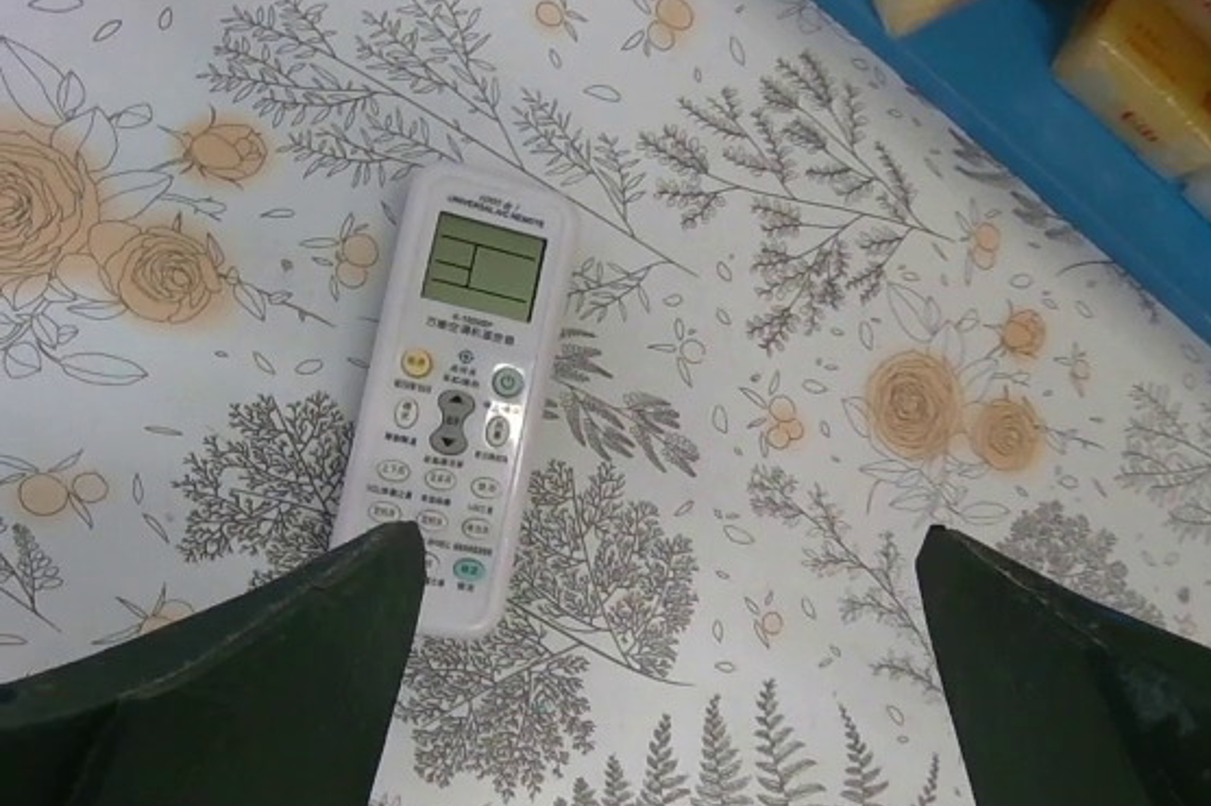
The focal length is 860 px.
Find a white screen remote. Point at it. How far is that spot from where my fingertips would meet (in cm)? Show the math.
Where the fingertips would meet: pixel (672, 549), depth ≈ 14.9 cm
White screen remote: pixel (454, 406), depth ≈ 23.5 cm
Forward = object depth - fingertip depth = 23.5 - 14.9 = 8.6 cm
Right of the fingertips ≈ -6.1 cm
Down from the fingertips ≈ -2.9 cm
Distance = sqrt(forward^2 + right^2 + down^2) = sqrt(8.6^2 + (-6.1)^2 + (-2.9)^2) = 10.9 cm
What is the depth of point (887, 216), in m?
0.31
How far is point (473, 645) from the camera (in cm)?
25.8
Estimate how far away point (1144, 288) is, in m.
0.34
